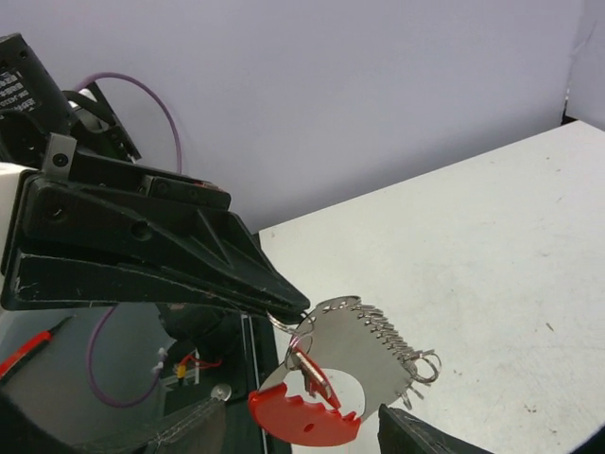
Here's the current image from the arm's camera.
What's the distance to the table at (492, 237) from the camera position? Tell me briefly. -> Close to 53.3 centimetres.
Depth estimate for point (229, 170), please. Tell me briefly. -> It's roughly 73.2 centimetres from the lens.
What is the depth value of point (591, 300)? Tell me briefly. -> Estimated at 43.1 centimetres.
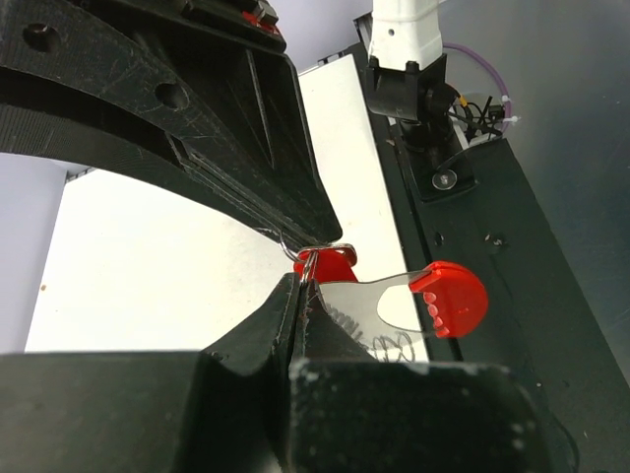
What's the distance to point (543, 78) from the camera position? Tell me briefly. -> Close to 50.6 centimetres.
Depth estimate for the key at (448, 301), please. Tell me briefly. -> It's roughly 16.6 centimetres from the lens.
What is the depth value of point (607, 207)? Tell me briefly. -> Estimated at 41.3 centimetres.
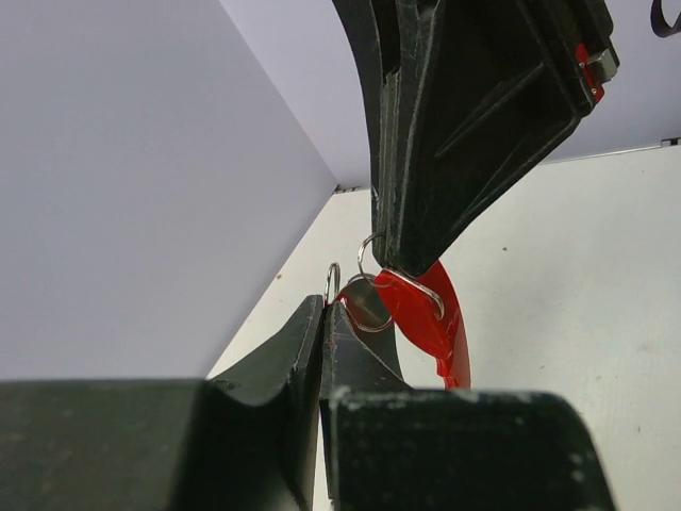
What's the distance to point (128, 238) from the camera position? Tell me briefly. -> Close to 66.2 centimetres.
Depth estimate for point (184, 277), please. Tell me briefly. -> It's roughly 73.5 centimetres from the lens.
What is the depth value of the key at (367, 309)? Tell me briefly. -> Estimated at 17.1 centimetres.
